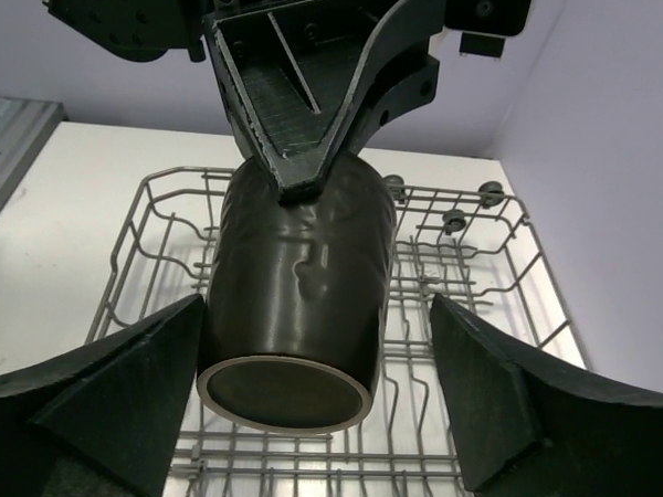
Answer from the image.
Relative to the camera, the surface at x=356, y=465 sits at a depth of 0.386 meters.
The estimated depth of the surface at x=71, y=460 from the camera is 0.073 meters.
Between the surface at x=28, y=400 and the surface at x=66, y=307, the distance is 0.453 meters.
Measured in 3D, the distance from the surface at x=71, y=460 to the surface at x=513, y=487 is 0.078 meters.
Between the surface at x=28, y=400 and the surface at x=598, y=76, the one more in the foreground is the surface at x=28, y=400.
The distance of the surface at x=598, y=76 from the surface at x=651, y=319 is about 0.288 meters.
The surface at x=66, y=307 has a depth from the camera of 0.451 meters.
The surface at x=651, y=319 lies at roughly 0.417 meters from the camera.
